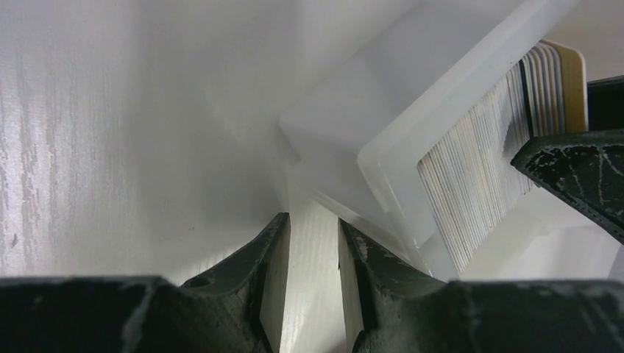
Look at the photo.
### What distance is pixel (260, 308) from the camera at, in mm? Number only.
68

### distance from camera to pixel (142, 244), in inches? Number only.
4.7

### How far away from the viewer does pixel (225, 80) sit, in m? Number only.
0.119

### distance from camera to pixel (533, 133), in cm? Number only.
9.9

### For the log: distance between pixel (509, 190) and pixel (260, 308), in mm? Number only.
91

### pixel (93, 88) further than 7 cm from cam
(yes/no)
yes

